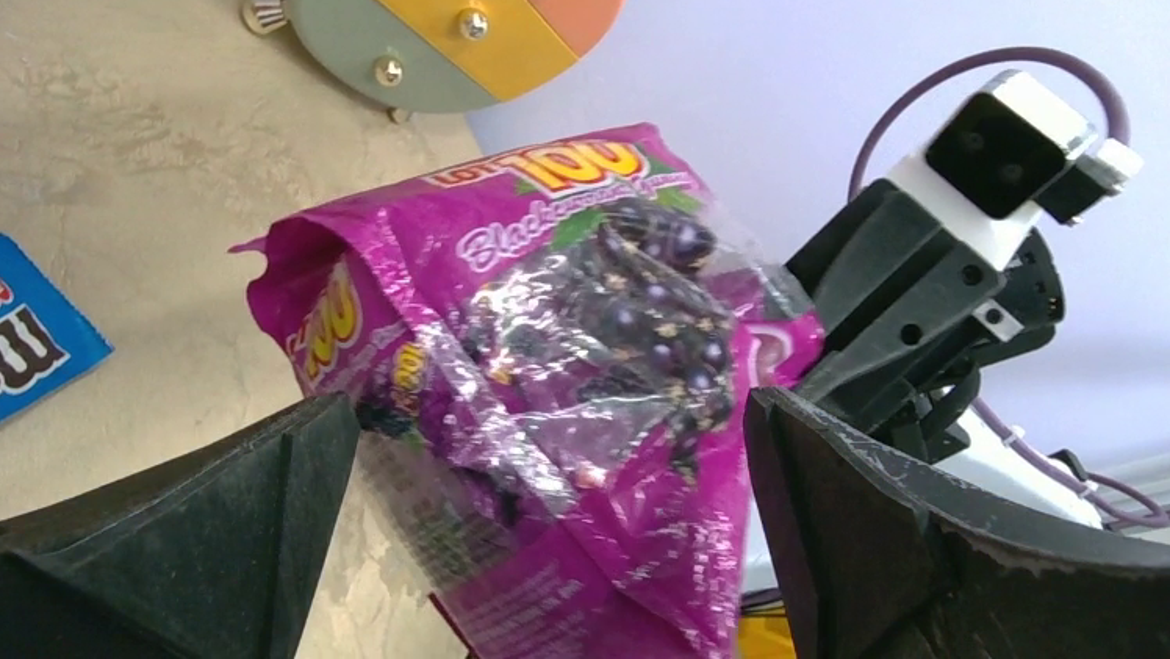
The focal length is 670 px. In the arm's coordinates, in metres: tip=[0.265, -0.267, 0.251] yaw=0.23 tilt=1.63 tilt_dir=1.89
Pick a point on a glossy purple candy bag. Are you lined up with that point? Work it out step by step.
Glossy purple candy bag: pixel (527, 298)
Where the gripper would land if lowered vertically: (550, 403)
Offset right in the image ≈ -0.012 m
Offset up in the image ≈ 0.022 m
Image right, in the arm's axes = (cos(yaw), sin(yaw)) = (cos(0.23), sin(0.23)) = (0.974, 0.228)
Image up, in the arm's axes = (-sin(yaw), cos(yaw)) = (-0.228, 0.974)
Move = offset right · image right + offset up · image up = -0.012 · (0.974, 0.228) + 0.022 · (-0.228, 0.974) = (-0.017, 0.019) m
New position = tip + move = (0.265, -0.267) + (-0.017, 0.019) = (0.248, -0.248) m
Distance to move = √((-0.017)² + 0.019²) = 0.025 m
Lined up (within 0.02 m)? 0.025 ≥ 0.02, so no
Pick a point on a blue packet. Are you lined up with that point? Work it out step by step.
Blue packet: pixel (7, 342)
Where the gripper would land if lowered vertically: (550, 403)
Offset right in the image ≈ -0.053 m
Offset up in the image ≈ 0.084 m
Image right, in the arm's axes = (cos(yaw), sin(yaw)) = (cos(0.23), sin(0.23)) = (0.974, 0.228)
Image up, in the arm's axes = (-sin(yaw), cos(yaw)) = (-0.228, 0.974)
Move = offset right · image right + offset up · image up = -0.053 · (0.974, 0.228) + 0.084 · (-0.228, 0.974) = (-0.071, 0.070) m
New position = tip + move = (0.265, -0.267) + (-0.071, 0.070) = (0.194, -0.197) m
Distance to move = √((-0.071)² + 0.070²) = 0.100 m
Lined up (within 0.02 m)? 0.100 ≥ 0.02, so no
